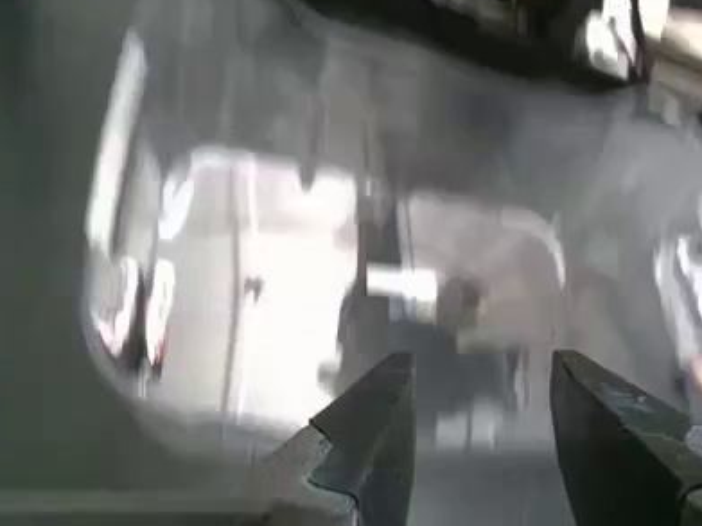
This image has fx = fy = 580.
What is the distance between the camera and the point at column 358, row 207?
Answer: roughly 0.328 metres
For this image, is the point at column 245, row 392 less than 0.65 metres away from the camera?
Answer: yep
Please report the distance between the lens and the point at column 663, row 268.
Answer: roughly 0.390 metres
Hey, which is nearer the camera, the point at column 570, row 33 or the point at column 467, row 225?
Answer: the point at column 467, row 225
Range to the point at column 60, row 15?
Answer: roughly 0.318 metres
Using depth, how far is the point at column 234, row 78 from the point at column 467, row 225?
Answer: roughly 0.157 metres
Give me the direct distance from the point at column 570, row 33 to the point at column 245, row 392.
Answer: roughly 0.349 metres
Tell me if the point at column 234, row 78 is beyond 0.7 metres from the camera.
Answer: nope
